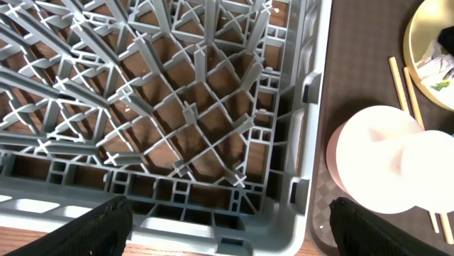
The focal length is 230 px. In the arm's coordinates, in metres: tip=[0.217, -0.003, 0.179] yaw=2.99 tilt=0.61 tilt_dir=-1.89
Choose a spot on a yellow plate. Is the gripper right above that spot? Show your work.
Yellow plate: pixel (433, 18)
Where the gripper would land: (209, 178)
Offset right in the picture: about 0.306 m
Offset up in the picture: about 0.221 m
Picture right, in the arm's axes = (cos(yaw), sin(yaw)) = (cos(2.99), sin(2.99)) = (-0.989, 0.151)
Picture up, in the arm's axes = (-sin(yaw), cos(yaw)) = (-0.151, -0.989)
Move = offset right * picture right + offset up * picture up = 0.306 * (-0.989, 0.151) + 0.221 * (-0.151, -0.989) = (-0.336, -0.172) m
Target = tip + move = (0.217, -0.003) + (-0.336, -0.172) = (-0.119, -0.175) m
Distance to move = sqrt((-0.336)^2 + (-0.172)^2) = 0.377 m
Lined up (within 0.02 m)? 0.377 >= 0.02, so no
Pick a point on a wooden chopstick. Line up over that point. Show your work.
Wooden chopstick: pixel (415, 107)
Where the gripper would land: (209, 178)
Offset right in the picture: about 0.279 m
Offset up in the picture: about 0.096 m
Picture right, in the arm's axes = (cos(yaw), sin(yaw)) = (cos(2.99), sin(2.99)) = (-0.989, 0.151)
Picture up, in the arm's axes = (-sin(yaw), cos(yaw)) = (-0.151, -0.989)
Move = offset right * picture right + offset up * picture up = 0.279 * (-0.989, 0.151) + 0.096 * (-0.151, -0.989) = (-0.290, -0.053) m
Target = tip + move = (0.217, -0.003) + (-0.290, -0.053) = (-0.073, -0.056) m
Distance to move = sqrt((-0.290)^2 + (-0.053)^2) = 0.295 m
Lined up before the move (within 0.02 m)? 0.295 >= 0.02, so no
